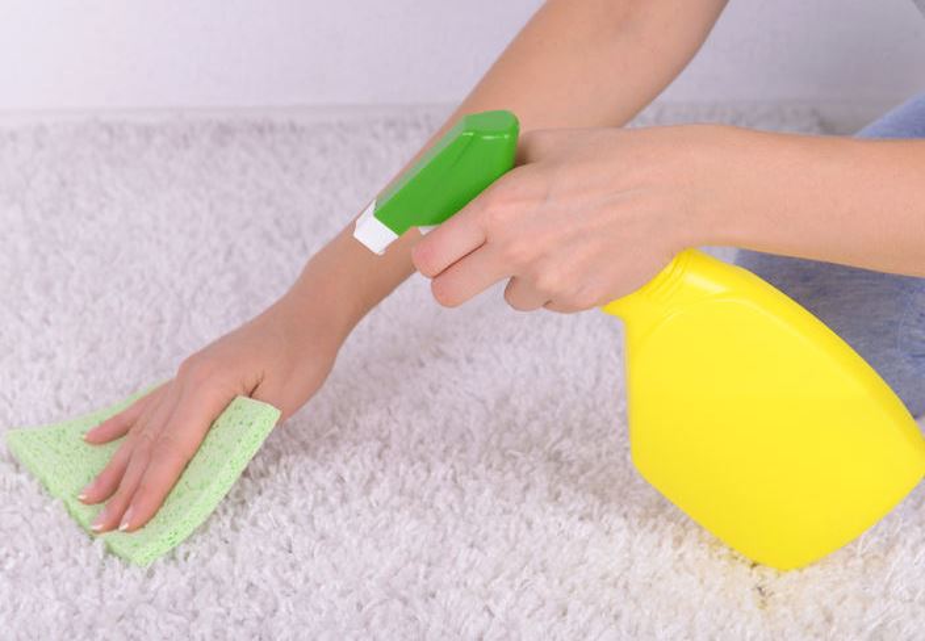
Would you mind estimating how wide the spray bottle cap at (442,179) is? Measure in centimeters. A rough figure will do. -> 3 cm
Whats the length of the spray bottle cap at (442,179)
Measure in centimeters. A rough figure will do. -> 9 cm
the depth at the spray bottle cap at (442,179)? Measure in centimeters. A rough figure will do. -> 99 cm
